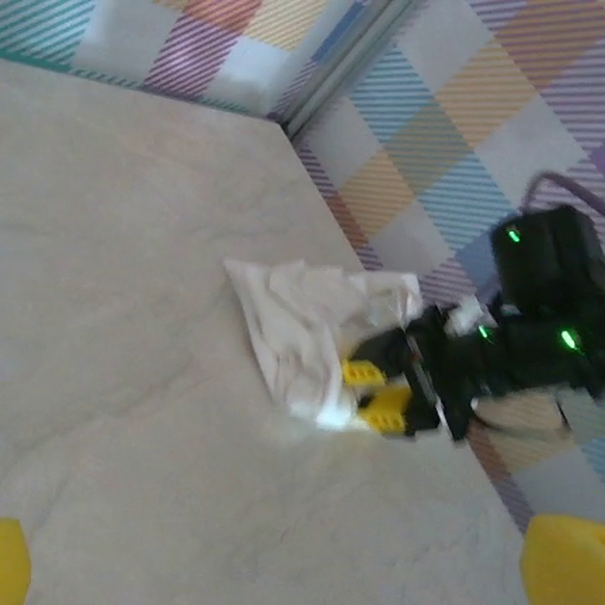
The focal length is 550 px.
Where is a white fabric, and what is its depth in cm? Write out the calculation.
Location: (308, 315)
Endpoints: (308, 418), (325, 267)
Size in the image = √((325 − 308)² + (418 − 267)²) = 152 px
Real size ≈ 13.6 cm
Distance = focal length × real size ÷ size in the image = 550 × 13.6 ÷ 152 = 49.2 cm
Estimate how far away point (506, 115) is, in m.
0.618
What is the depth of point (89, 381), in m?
0.364
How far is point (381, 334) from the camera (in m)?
0.464
